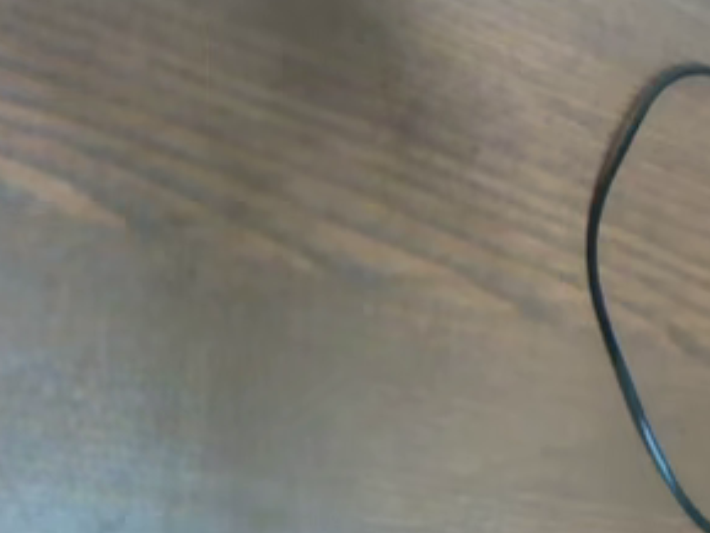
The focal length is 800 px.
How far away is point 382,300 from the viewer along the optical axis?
0.339 metres

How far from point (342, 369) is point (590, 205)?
14.1 cm

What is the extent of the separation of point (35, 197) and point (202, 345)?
0.078 meters

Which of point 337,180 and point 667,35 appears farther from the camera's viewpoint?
point 667,35

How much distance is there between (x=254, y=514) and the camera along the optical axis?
0.312m

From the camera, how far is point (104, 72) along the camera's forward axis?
334 millimetres

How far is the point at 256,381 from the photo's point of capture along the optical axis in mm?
322

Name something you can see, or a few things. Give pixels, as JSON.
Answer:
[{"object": "black cable", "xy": [600, 264]}]

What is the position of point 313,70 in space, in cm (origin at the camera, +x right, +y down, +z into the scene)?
(-1.5, -8.1, 35.2)

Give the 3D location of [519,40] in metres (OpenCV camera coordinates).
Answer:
(0.078, -0.106, 0.377)

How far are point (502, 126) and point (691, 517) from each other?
20.5cm

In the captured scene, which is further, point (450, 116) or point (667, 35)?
point (667, 35)

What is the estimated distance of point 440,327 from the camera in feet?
1.122

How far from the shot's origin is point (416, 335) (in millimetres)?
339

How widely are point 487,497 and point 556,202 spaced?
0.138 meters

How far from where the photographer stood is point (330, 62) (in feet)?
1.161

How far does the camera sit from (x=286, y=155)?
342 millimetres

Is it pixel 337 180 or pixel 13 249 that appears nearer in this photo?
pixel 13 249
